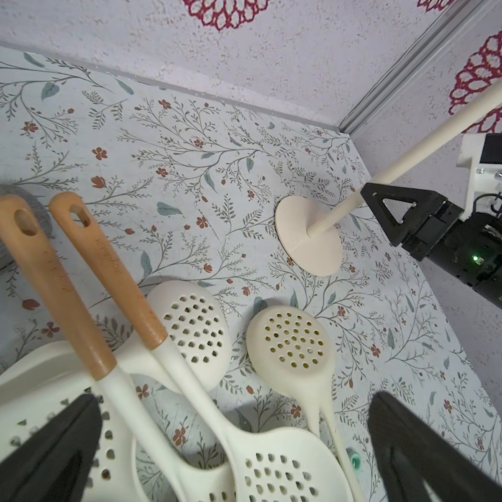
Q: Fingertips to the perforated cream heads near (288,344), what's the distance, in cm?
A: ~21.4 centimeters
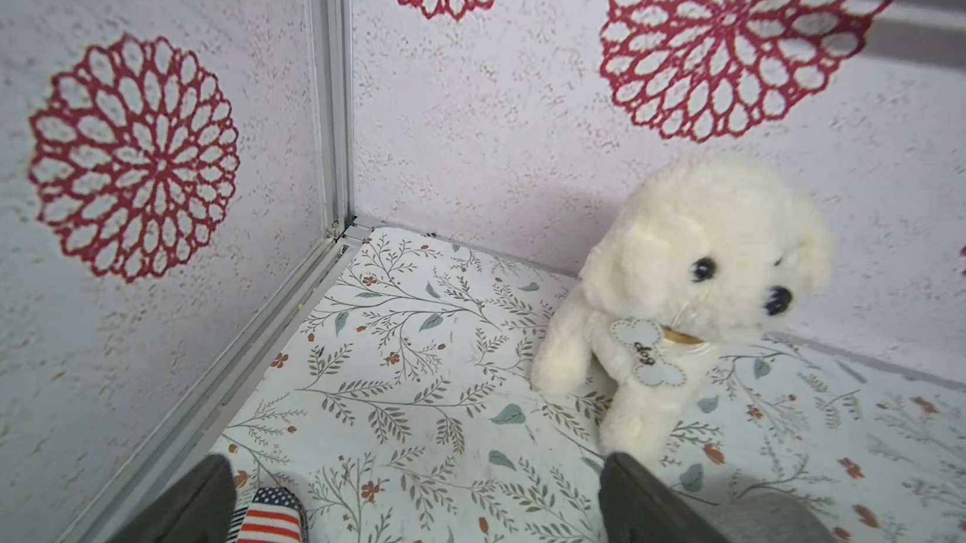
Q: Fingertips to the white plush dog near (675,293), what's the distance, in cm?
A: ~19.6 centimeters
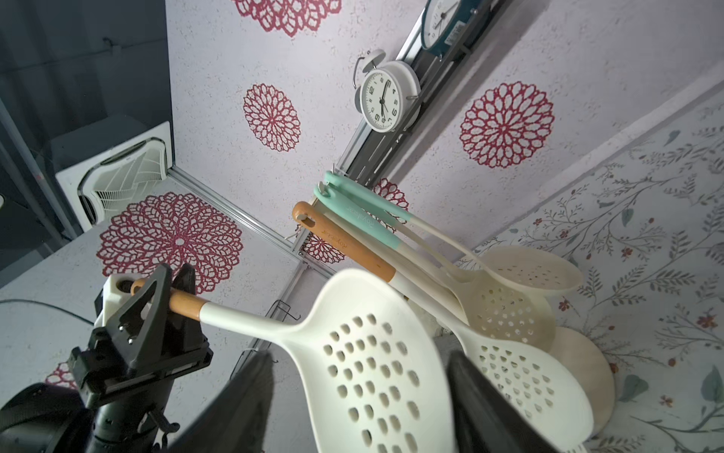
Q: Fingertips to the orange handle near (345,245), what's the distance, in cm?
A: ~17.4 centimeters
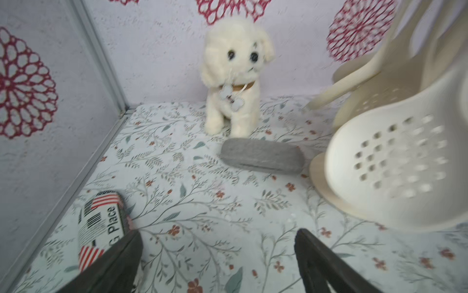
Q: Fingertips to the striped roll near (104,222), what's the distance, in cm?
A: ~20.5 centimeters
